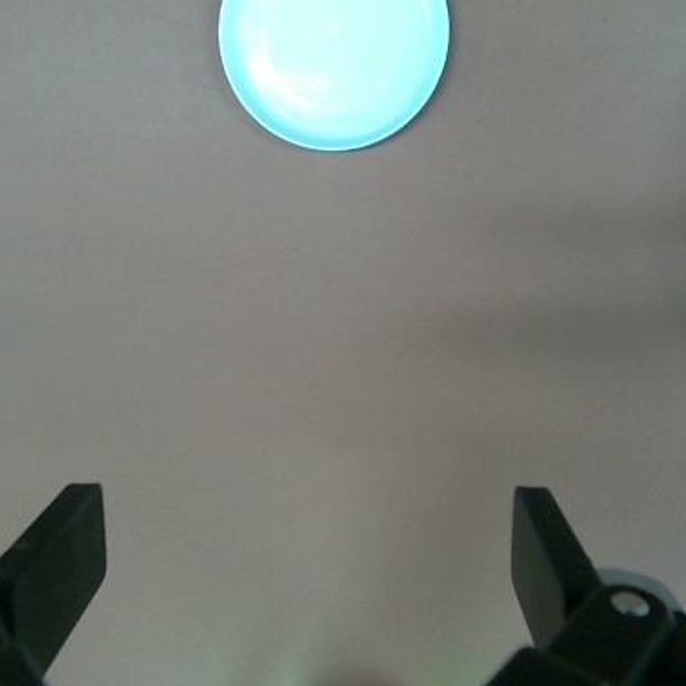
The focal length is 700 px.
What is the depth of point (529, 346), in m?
0.613
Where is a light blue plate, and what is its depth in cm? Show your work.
Location: (335, 13)
Endpoints: (219, 30), (448, 30)
Apparent span = 448 − 219 = 229 px
True span ≈ 18.5 cm
Distance = focal length × true span ÷ apparent span = 700 × 18.5 ÷ 229 = 56.6 cm
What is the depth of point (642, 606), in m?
0.104
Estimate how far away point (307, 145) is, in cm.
57.7
